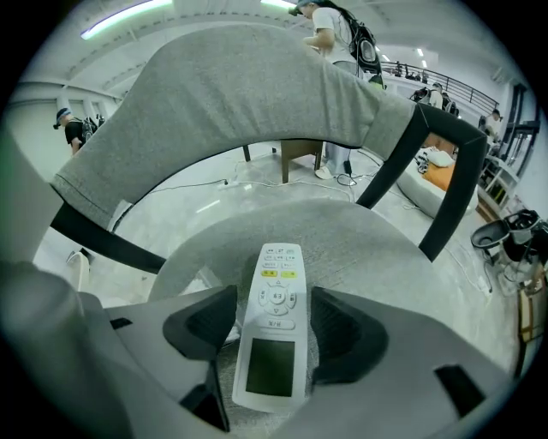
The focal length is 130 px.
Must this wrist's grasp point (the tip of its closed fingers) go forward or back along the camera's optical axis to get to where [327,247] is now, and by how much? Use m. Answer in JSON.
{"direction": "forward", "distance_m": 0.061}

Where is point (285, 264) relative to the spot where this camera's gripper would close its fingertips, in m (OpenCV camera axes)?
(0.020, -0.012, 0.025)

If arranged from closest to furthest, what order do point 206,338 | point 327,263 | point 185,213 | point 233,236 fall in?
point 206,338
point 327,263
point 233,236
point 185,213

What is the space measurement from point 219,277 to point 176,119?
258 mm

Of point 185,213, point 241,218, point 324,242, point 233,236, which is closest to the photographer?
point 324,242

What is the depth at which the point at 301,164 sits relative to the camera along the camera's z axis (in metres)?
1.35

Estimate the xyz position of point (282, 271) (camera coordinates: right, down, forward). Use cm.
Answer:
(1.0, 4.7, 12.7)

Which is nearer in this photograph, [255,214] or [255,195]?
[255,214]

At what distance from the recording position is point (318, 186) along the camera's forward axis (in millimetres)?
1043

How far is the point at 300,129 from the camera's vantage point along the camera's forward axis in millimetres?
215

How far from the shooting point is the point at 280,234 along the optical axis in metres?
0.19

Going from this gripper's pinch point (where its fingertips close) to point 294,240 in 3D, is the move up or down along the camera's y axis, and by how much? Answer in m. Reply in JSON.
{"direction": "up", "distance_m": 0.031}

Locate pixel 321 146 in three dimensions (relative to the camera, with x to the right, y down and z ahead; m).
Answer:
(0.445, -0.715, 1.037)

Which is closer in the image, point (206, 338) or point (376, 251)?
point (206, 338)

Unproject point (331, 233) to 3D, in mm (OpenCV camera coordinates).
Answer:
(88, 13, 184)

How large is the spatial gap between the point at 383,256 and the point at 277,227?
16.2cm

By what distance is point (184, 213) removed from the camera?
0.97 metres

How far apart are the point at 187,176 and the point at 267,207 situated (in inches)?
70.82

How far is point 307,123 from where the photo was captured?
0.20 metres

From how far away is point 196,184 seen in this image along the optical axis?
1.28 m

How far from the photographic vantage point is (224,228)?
0.707ft

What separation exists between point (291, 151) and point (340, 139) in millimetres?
811

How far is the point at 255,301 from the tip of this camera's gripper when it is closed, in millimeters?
29

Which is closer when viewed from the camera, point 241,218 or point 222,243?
point 222,243

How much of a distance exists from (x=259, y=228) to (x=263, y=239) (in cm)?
2.5

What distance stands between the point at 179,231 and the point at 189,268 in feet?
2.88

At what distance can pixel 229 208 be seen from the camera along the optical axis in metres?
0.94
